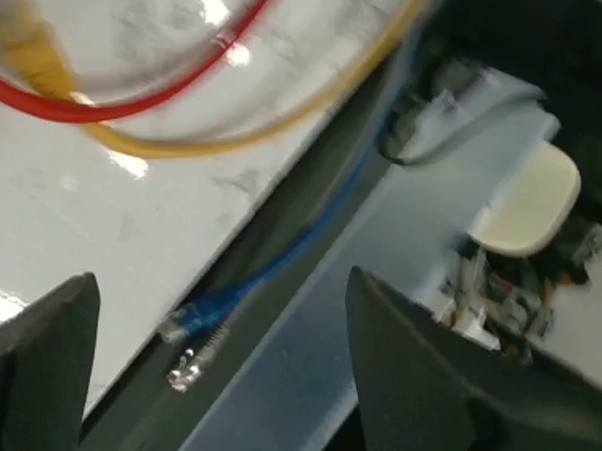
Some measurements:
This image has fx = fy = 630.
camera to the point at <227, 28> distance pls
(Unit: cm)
Approximately 23.8 cm.
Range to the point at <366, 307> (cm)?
Approximately 13.3 cm.
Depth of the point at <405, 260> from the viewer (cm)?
Approximately 65.3 cm.
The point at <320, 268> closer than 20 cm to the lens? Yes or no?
No.
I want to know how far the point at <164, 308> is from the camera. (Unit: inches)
Approximately 12.3 in.
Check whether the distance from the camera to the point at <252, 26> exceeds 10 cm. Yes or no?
Yes.
